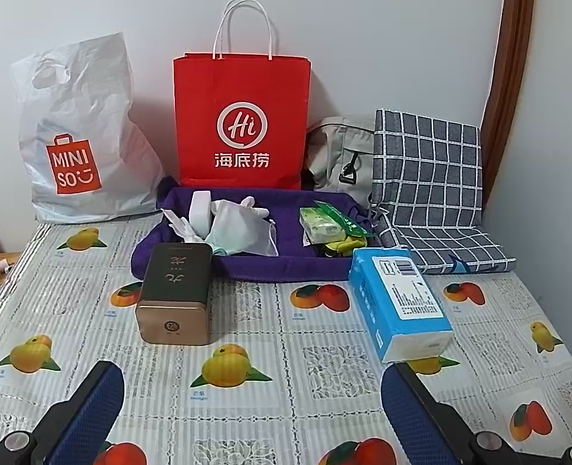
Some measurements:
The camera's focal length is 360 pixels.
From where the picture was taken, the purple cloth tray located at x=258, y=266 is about 0.490 m away.
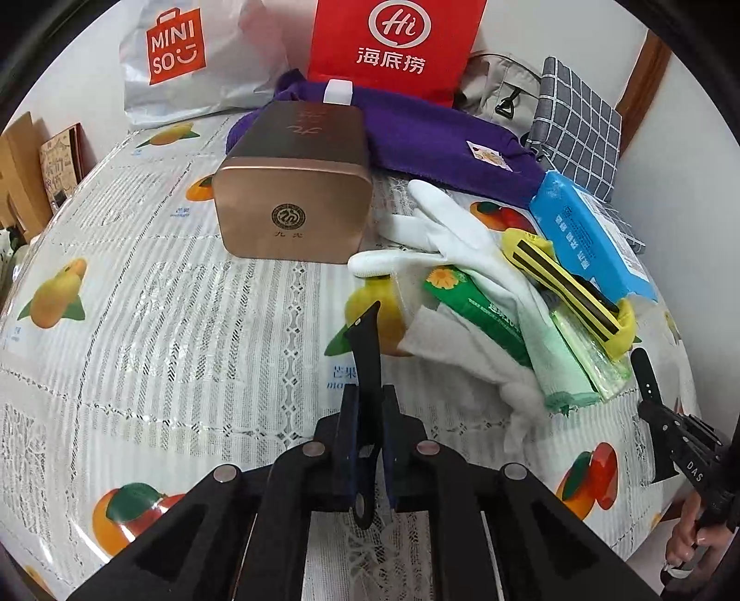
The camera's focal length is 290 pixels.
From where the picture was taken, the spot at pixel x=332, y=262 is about 0.167 m away.
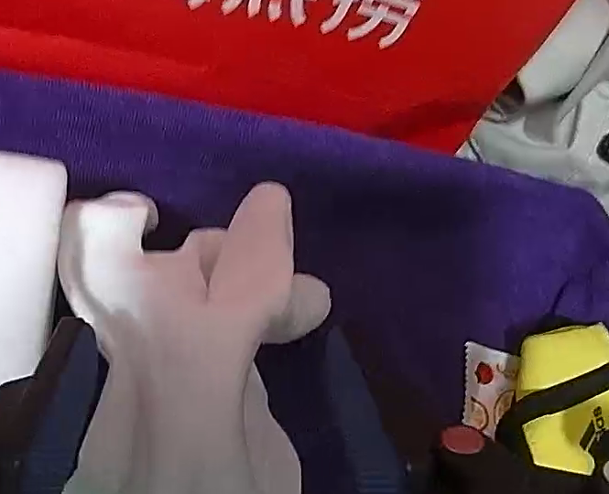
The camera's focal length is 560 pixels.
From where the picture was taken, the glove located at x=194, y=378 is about 0.127 m away.
